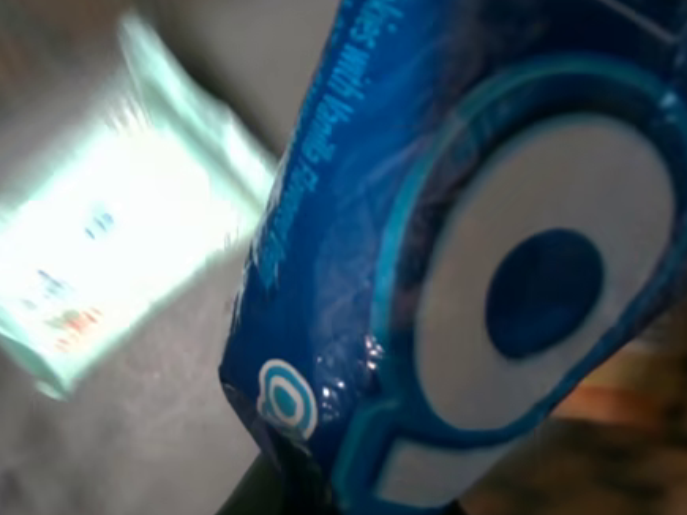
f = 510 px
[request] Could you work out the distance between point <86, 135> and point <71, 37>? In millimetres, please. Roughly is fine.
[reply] 39
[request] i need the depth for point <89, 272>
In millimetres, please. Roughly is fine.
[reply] 182
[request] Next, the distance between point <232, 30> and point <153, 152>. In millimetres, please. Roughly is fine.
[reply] 58
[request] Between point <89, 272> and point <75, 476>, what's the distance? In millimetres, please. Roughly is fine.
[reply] 106
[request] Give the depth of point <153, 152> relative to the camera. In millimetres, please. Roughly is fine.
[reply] 175
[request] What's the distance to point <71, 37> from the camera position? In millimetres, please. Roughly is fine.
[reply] 182
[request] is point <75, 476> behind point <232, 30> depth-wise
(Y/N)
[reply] Y
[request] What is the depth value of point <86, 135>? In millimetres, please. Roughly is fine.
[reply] 175
